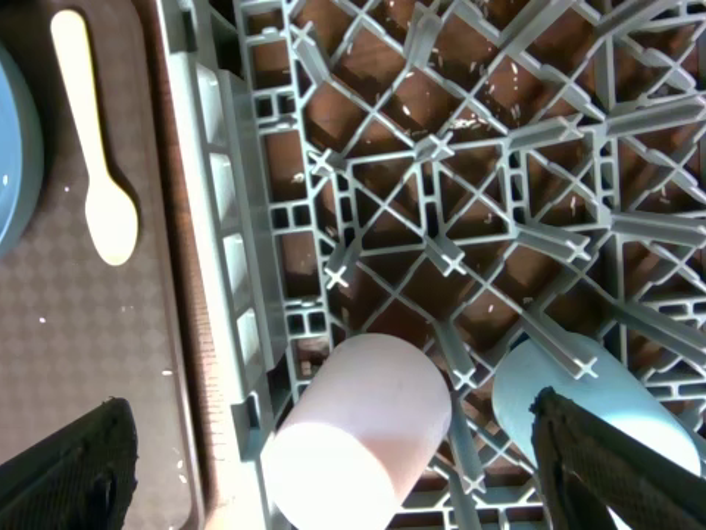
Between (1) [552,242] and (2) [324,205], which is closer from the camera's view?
(1) [552,242]

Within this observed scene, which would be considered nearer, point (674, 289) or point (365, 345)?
point (365, 345)

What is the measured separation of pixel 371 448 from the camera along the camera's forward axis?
195 millimetres

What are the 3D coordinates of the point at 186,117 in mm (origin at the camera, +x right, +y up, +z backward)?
(-72, 63, -200)

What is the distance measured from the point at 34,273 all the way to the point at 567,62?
36.6 cm

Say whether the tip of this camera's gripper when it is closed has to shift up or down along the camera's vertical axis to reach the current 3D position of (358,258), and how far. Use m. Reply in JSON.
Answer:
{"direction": "up", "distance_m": 0.038}

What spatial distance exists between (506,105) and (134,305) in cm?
27.1

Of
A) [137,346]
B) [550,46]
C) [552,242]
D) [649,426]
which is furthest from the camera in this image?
[137,346]

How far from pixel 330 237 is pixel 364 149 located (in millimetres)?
57

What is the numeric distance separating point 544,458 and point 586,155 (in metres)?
0.225

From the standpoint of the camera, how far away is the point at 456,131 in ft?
0.927

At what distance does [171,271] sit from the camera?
1.028ft

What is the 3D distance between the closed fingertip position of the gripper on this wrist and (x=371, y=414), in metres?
0.116

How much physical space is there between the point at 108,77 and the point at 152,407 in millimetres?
224

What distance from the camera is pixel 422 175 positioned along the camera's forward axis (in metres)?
0.284

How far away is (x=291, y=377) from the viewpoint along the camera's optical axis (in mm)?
307

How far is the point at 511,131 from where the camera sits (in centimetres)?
26.8

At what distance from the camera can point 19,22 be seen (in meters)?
0.291

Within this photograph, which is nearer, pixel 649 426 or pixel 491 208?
pixel 649 426

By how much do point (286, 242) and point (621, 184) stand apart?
19.9 cm

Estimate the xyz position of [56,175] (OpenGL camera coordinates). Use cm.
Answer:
(-19.9, 6.0, -30.6)

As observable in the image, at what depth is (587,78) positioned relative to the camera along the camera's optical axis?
27.0 cm

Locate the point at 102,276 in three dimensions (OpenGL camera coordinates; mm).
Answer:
(-172, -8, -317)

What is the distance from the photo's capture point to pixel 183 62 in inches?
7.75

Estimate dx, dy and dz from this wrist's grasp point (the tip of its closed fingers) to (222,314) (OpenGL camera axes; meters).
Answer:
(-0.054, 0.012, -0.120)

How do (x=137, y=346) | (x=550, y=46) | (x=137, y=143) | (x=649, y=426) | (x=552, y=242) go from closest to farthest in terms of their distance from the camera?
(x=649, y=426) < (x=552, y=242) < (x=550, y=46) < (x=137, y=143) < (x=137, y=346)

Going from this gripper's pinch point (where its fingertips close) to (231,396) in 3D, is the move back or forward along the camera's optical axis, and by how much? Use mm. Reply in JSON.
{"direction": "forward", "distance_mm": 126}
